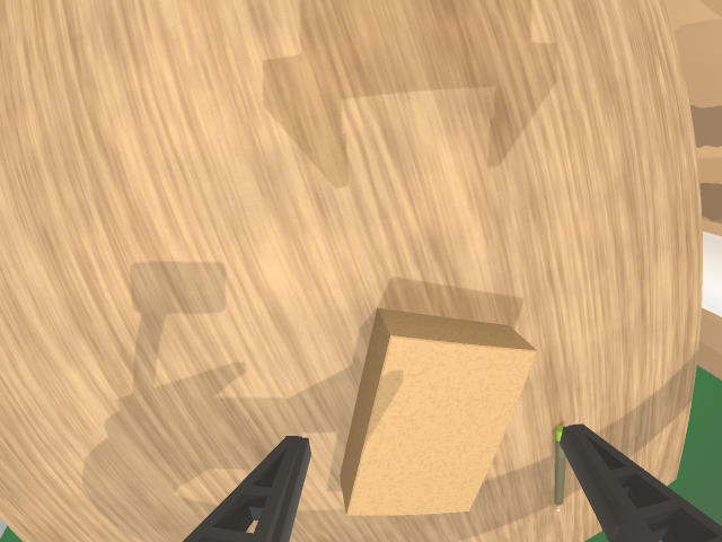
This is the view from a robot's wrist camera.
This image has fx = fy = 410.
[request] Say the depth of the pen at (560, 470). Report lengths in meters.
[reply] 0.303
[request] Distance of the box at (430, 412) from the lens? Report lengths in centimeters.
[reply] 22.1
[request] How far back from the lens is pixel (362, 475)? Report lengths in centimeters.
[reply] 22.9
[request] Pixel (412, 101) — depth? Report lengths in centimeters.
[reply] 21.0
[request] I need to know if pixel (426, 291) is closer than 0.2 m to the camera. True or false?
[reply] False.
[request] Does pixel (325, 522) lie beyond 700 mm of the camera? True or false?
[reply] False.
